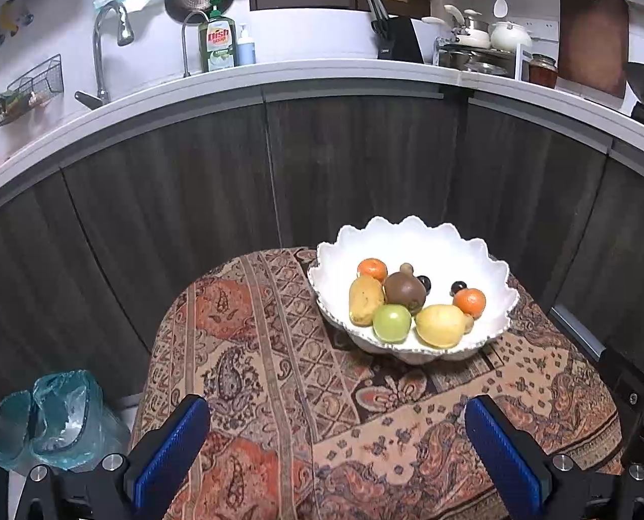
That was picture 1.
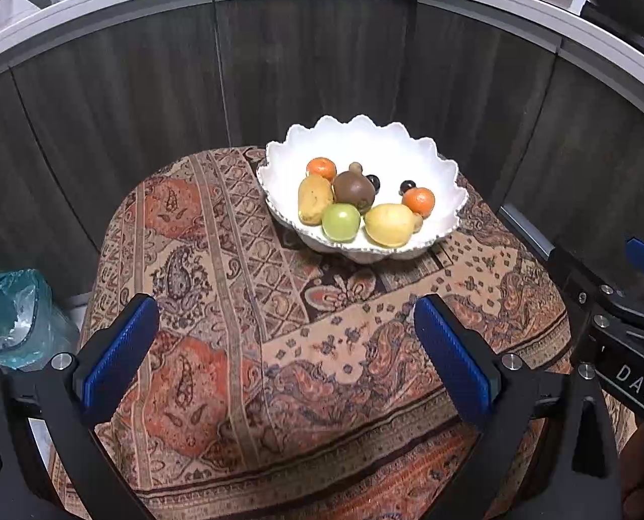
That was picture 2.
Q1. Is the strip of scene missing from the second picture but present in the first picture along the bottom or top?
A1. top

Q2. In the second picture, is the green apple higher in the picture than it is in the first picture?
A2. yes

